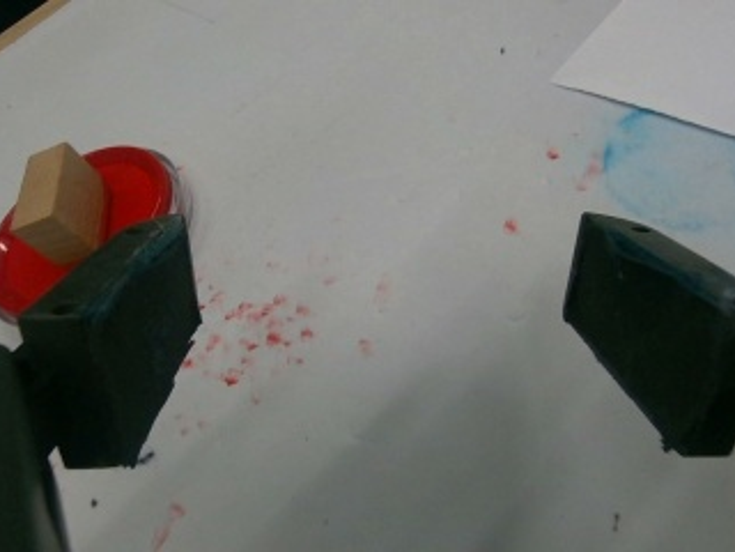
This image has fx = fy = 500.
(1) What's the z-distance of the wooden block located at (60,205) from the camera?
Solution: ~5.9 in
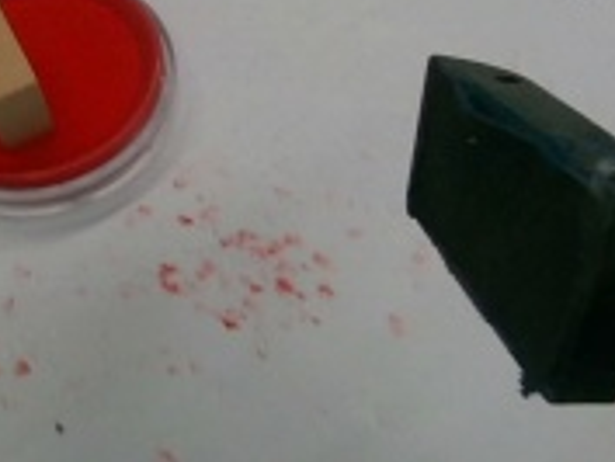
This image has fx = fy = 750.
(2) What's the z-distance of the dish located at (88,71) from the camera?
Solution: ~7.9 in
